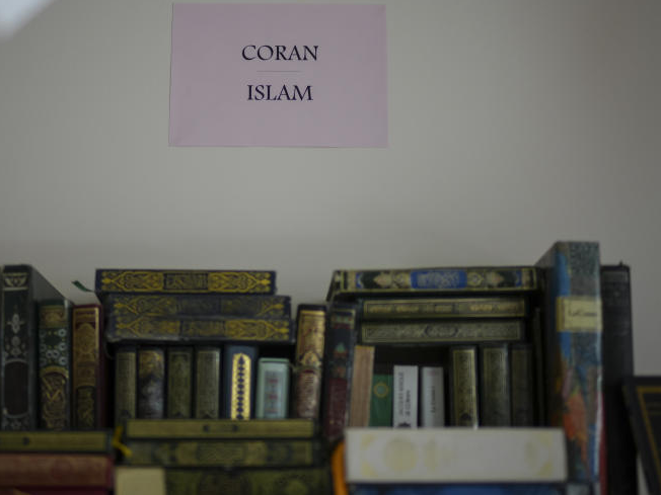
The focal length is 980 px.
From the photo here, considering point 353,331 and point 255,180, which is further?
point 255,180

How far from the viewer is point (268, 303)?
123 centimetres

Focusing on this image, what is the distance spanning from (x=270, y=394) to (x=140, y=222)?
1.32ft

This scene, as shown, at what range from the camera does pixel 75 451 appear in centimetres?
109

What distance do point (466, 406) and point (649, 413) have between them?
0.70 feet

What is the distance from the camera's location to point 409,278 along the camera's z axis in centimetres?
126

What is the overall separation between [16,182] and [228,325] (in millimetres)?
491

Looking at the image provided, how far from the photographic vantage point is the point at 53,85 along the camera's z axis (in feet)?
4.98

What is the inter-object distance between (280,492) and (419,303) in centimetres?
30

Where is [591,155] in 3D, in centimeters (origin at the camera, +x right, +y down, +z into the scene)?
(40, -14, 153)

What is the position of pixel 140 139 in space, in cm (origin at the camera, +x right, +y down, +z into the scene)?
(-30, -17, 151)

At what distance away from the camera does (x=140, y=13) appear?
1.54 metres

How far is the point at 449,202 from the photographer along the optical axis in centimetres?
150

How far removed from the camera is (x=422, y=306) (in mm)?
1255

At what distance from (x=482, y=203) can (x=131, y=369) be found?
603mm

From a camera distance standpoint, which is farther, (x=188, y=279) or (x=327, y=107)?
(x=327, y=107)

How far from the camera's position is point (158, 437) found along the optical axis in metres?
1.12

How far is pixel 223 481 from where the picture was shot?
111cm

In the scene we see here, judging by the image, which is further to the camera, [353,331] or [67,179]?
[67,179]

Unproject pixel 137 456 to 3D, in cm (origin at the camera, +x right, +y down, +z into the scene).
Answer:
(-22, 24, 111)

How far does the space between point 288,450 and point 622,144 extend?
75 centimetres
